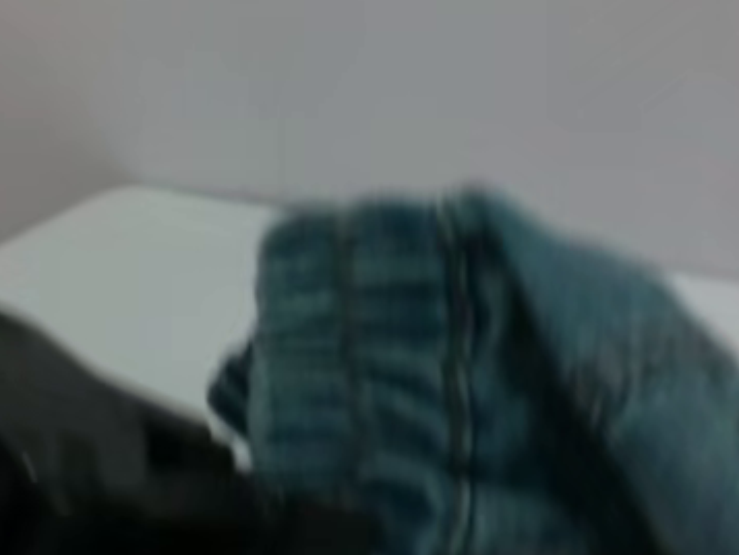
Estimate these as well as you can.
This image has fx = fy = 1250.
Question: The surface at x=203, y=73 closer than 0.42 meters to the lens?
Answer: No.

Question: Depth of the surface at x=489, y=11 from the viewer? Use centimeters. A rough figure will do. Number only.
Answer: 46

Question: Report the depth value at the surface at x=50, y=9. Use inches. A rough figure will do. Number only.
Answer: 26

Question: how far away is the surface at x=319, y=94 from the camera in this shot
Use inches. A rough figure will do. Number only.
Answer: 22

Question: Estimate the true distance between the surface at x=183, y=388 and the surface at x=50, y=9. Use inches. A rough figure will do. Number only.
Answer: 10

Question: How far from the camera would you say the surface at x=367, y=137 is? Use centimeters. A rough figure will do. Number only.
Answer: 55

